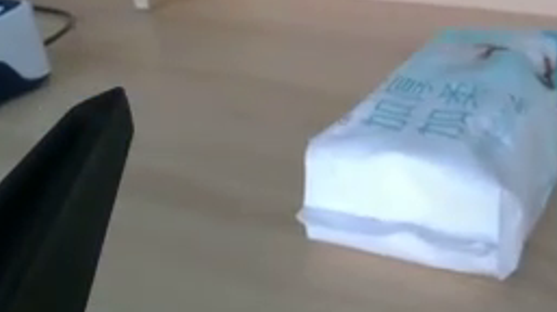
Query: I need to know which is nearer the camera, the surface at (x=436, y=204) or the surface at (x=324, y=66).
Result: the surface at (x=436, y=204)
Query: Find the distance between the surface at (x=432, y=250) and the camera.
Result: roughly 13.6 inches
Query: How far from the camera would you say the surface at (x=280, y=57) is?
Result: roughly 25.0 inches
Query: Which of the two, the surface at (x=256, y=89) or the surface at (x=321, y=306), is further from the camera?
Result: the surface at (x=256, y=89)
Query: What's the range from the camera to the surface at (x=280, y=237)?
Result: roughly 16.3 inches
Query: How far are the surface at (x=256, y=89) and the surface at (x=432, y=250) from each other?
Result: roughly 11.1 inches
